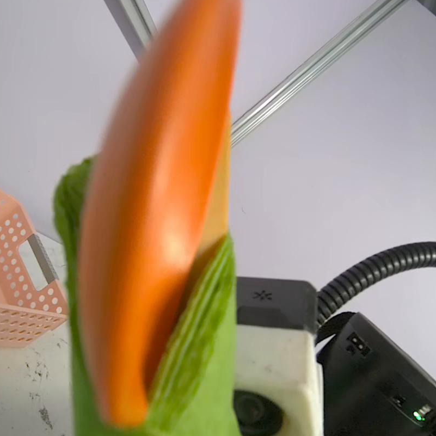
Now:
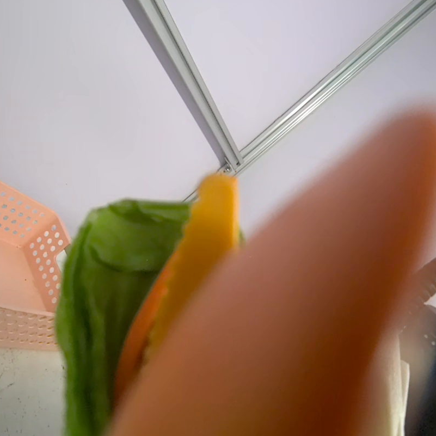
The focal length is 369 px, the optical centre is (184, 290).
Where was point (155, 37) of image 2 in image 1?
[124, 19]
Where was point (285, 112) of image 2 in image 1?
[253, 106]
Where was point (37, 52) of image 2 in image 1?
out of view
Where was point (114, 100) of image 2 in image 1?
[80, 84]
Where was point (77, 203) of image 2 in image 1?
[39, 192]
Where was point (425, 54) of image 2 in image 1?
[386, 56]
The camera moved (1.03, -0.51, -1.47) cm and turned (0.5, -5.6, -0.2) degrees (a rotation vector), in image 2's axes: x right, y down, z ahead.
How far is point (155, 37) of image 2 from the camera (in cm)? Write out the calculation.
Match in image 1: (124, 19)
Lens distortion: small, but non-square pixels can throw off triangulation
Depth by eye ≈ 56.4 cm
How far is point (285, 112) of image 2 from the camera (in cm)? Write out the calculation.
Match in image 1: (253, 106)
Lens distortion: small, but non-square pixels can throw off triangulation
Depth by eye ≈ 84.2 cm
